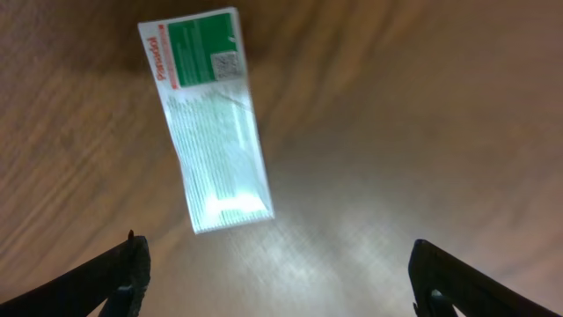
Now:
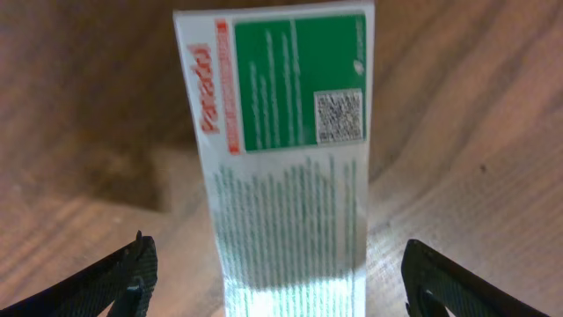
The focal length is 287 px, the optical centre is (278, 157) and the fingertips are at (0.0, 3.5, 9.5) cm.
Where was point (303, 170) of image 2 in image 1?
[211, 94]
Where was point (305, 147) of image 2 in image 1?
[211, 82]
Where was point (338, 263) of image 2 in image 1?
[241, 147]
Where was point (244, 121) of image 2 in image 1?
[178, 72]
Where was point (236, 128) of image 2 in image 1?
[174, 75]
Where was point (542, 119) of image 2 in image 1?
[362, 65]
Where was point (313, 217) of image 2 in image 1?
[221, 119]
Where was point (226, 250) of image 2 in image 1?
[178, 144]
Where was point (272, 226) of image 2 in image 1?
[200, 127]
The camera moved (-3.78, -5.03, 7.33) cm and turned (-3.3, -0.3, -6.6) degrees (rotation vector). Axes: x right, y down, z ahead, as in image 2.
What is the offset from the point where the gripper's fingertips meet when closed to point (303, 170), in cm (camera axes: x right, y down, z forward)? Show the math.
Same point in image 1: (211, 94)
Lens distortion: small
Without the rotation = (211, 94) rotated by (3.3, 0.3, 6.6) degrees = (220, 69)
Parallax in y = 69 - 170 = -101 px
Pixels from centre = 69 - 157 = -88 px
Depth = (focal length * move down - pixels from centre * move ahead) / parallax = (287 * (-5.03) - (-88) * 7.33) / (-101) = (-1443.61 - (-645.04)) / (-101) = -798.57 / (-101) = 7.9 cm
Right of the camera = (x - centre x) * depth / focal length = (303 - 278) * 7.9 / 287 = 0.7 cm
Down from the camera = (y - centre y) * depth / focal length = (170 - 157) * 7.9 / 287 = 0.4 cm
From the fingertips = (right, down, depth) - fingertips = (0.7, 0.4, 7.9) - (0.0, 3.5, 9.5) = (0.7, -3.1, -1.6) cm
Is that point where the fingertips would close? no
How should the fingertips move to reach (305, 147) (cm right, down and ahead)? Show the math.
Same point in image 1: (211, 82)
Lens distortion: small
Without the rotation = (211, 82) rotated by (3.3, 0.3, 6.6) degrees = (222, 57)
Parallax in y = 57 - 147 = -90 px
Pixels from centre = 57 - 157 = -100 px
Depth = (focal length * move down - pixels from centre * move ahead) / parallax = (287 * (-5.03) - (-100) * 7.33) / (-90) = (-1443.61 - (-733)) / (-90) = -710.61 / (-90) = 7.9 cm
Right of the camera = (x - centre x) * depth / focal length = (305 - 278) * 7.9 / 287 = 0.7 cm
Down from the camera = (y - centre y) * depth / focal length = (147 - 157) * 7.9 / 287 = -0.3 cm
From the fingertips = (right, down, depth) - fingertips = (0.7, -0.3, 7.9) - (0.0, 3.5, 9.5) = (0.7, -3.8, -1.6) cm
Is that point where the fingertips would close? no
